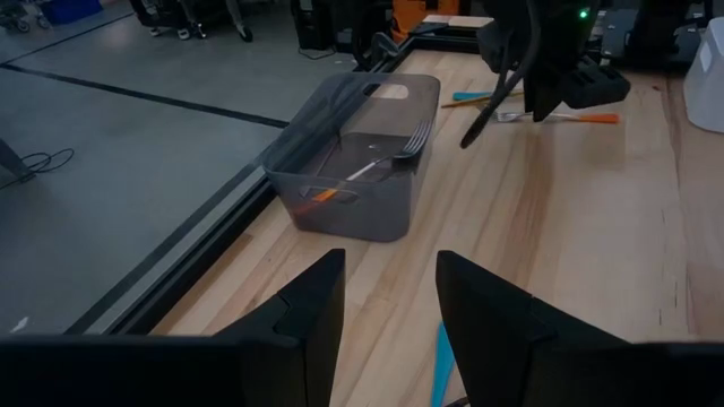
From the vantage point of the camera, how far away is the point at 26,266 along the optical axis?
1.610m

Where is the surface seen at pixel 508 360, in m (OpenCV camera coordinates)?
(0.026, 0.028, 0.066)

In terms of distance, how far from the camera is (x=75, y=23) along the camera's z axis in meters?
4.163

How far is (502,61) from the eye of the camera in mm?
356

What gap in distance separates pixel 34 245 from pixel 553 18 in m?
2.220

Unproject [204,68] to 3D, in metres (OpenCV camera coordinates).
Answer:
(-1.323, -1.144, 3.004)

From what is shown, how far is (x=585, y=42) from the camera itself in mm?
356

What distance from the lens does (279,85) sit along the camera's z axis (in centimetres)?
262.3

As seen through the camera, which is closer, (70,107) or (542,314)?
(542,314)

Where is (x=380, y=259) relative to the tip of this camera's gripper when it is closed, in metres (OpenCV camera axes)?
(0.005, 0.029, 0.227)

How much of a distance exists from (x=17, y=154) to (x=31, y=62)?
190.7 cm

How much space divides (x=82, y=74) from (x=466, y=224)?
158.55 inches

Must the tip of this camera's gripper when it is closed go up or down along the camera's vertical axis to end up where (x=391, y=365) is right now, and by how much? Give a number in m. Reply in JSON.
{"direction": "down", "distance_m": 0.097}

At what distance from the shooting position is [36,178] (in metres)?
2.102

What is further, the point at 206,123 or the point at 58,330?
the point at 206,123

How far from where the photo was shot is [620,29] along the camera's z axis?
587 millimetres

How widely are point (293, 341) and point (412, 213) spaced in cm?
30.4

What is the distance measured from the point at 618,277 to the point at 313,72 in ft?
8.889

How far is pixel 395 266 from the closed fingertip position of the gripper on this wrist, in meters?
0.223

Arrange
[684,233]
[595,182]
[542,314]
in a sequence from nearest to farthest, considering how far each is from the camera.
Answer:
[542,314] < [684,233] < [595,182]

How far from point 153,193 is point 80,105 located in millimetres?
1512

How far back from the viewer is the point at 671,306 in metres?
0.276

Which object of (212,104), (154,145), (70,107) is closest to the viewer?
(154,145)

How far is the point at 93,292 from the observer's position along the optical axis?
1.472 m

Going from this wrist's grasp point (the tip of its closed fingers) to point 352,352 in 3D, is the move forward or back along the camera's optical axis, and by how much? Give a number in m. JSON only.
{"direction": "forward", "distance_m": 0.167}

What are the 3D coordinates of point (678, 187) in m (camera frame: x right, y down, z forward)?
(0.315, -0.020, 0.364)
